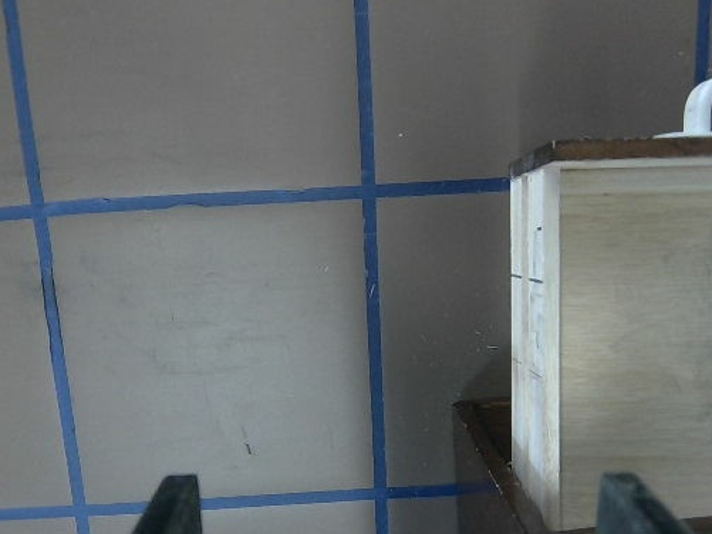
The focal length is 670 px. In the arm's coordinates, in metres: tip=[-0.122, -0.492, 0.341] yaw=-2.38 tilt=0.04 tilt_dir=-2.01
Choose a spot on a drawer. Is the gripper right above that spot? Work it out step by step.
Drawer: at (653, 337)
Spot straight below the gripper: (359, 284)
Error right in the picture ≈ 0.164 m
Error up in the picture ≈ -0.017 m
Picture right, in the arm's axes = (cos(yaw), sin(yaw)) = (cos(-2.38), sin(-2.38)) = (-0.724, -0.690)
Picture up, in the arm's axes = (-sin(yaw), cos(yaw)) = (0.690, -0.724)
Move = error right × picture right + error up × picture up = 0.164 × (-0.724, -0.690) + (-0.017) × (0.690, -0.724) = (-0.130, -0.101) m
Target = tip + move = (-0.122, -0.492) + (-0.130, -0.101) = (-0.252, -0.593) m
Distance to move = √((-0.130)² + (-0.101)²) = 0.165 m
Lined up (within 0.02 m)? 0.165 ≥ 0.02, so no
